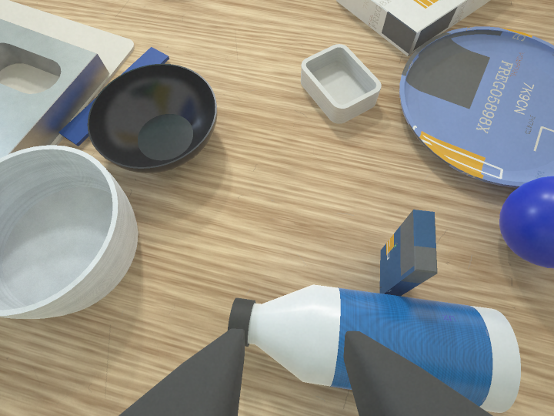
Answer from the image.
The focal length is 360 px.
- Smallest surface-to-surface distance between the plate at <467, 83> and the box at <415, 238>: 88 millimetres
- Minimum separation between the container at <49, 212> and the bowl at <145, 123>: 8 millimetres
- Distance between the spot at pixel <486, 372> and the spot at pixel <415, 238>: 83 millimetres
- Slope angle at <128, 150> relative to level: 36°
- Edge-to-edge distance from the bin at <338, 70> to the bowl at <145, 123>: 90 millimetres
